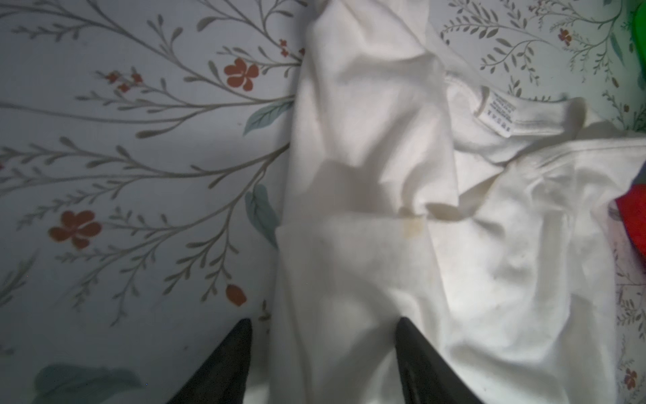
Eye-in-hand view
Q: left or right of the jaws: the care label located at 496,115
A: right
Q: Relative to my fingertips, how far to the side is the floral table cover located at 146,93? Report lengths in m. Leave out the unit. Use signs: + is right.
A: -0.075
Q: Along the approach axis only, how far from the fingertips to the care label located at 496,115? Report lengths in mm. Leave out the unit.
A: 99
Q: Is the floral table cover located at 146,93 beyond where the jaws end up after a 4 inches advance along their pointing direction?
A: Nope
